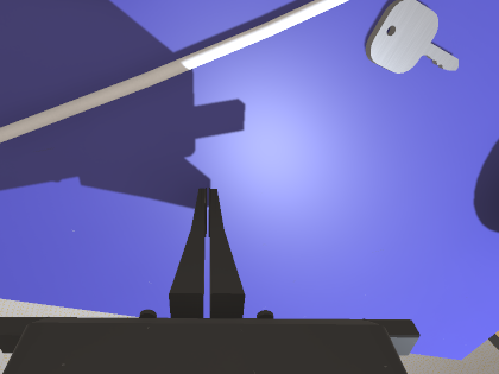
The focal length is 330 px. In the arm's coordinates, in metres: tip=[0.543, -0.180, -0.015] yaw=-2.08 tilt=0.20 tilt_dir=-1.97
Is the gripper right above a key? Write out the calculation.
Key: pixel (406, 38)
Where the gripper would land: (206, 197)
Error right in the picture ≈ 0.086 m
Error up in the picture ≈ 0.074 m
Picture right, in the arm's axes = (cos(yaw), sin(yaw)) = (cos(-2.08), sin(-2.08)) = (-0.487, -0.873)
Picture up, in the arm's axes = (-sin(yaw), cos(yaw)) = (0.873, -0.487)
Move = error right × picture right + error up × picture up = 0.086 × (-0.487, -0.873) + 0.074 × (0.873, -0.487) = (0.023, -0.111) m
Target = tip + move = (0.543, -0.180) + (0.023, -0.111) = (0.566, -0.291) m
Length of the move = √(0.023² + (-0.111)²) = 0.113 m
Lined up (within 0.02 m)? 0.113 ≥ 0.02, so no
